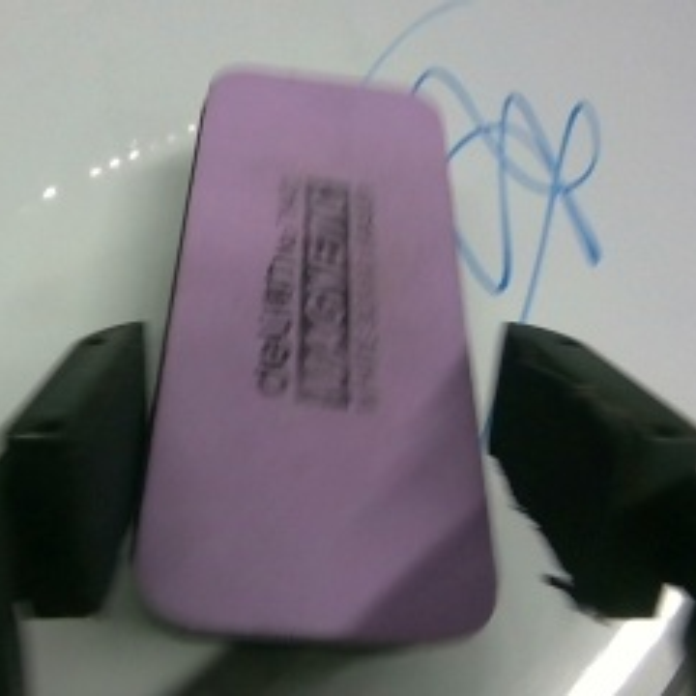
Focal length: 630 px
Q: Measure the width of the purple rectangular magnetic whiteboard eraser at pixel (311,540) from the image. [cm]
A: 4
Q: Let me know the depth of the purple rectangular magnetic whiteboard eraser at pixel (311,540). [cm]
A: 8
